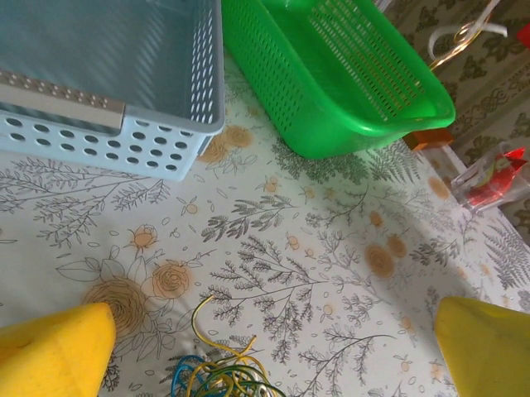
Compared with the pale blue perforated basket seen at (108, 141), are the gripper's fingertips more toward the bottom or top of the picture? Bottom
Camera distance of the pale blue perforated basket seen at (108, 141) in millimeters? ~226 mm
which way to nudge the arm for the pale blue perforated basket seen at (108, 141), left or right Left
